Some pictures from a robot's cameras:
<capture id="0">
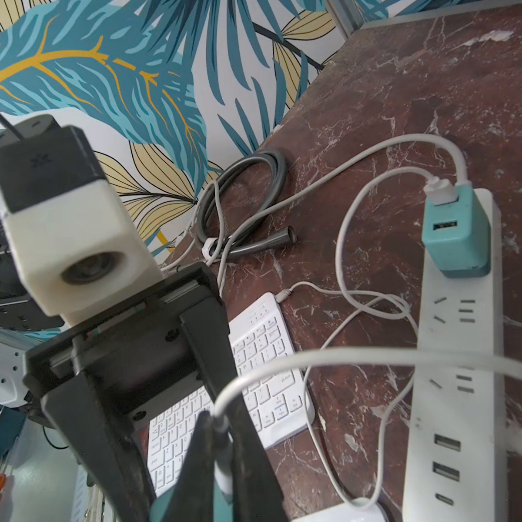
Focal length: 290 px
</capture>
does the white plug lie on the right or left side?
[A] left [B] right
[B] right
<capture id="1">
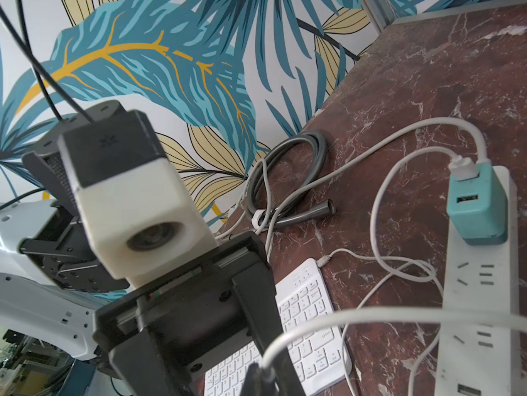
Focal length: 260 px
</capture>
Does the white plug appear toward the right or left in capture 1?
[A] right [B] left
[A] right
